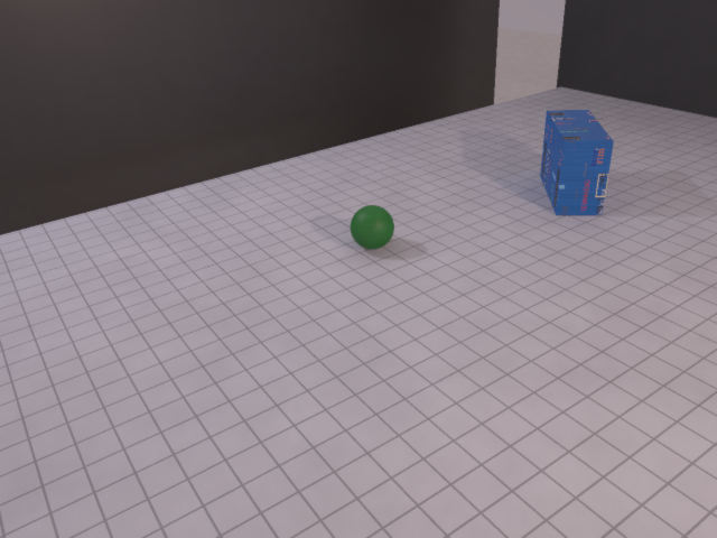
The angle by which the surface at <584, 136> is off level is 1°.
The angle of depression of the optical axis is 29°.
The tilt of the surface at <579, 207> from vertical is 0°.
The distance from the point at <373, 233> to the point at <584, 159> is 25 centimetres.
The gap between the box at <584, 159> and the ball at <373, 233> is 19 centimetres.
